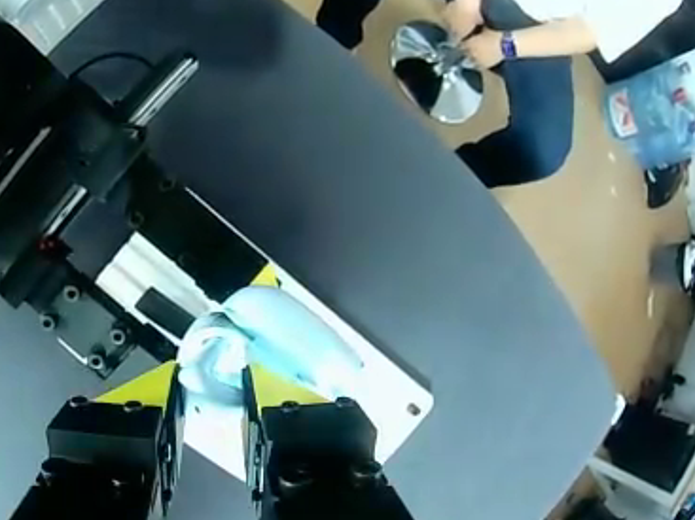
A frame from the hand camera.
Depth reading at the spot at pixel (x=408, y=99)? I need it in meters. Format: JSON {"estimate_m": 1.215}
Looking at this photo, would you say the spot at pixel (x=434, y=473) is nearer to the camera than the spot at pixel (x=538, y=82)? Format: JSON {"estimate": true}
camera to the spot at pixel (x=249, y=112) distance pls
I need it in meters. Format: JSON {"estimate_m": 0.300}
